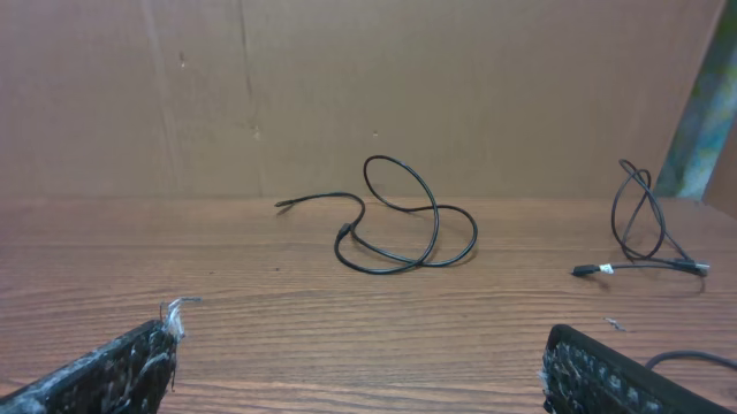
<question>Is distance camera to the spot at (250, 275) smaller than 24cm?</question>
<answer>no</answer>
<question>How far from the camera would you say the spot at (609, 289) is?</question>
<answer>40.0cm</answer>
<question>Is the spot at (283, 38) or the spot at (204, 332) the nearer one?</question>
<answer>the spot at (204, 332)</answer>
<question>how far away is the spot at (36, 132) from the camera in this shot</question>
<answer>61.0cm</answer>
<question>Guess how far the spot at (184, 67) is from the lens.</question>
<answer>56.3cm</answer>
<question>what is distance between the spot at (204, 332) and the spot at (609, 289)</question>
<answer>42.0cm</answer>
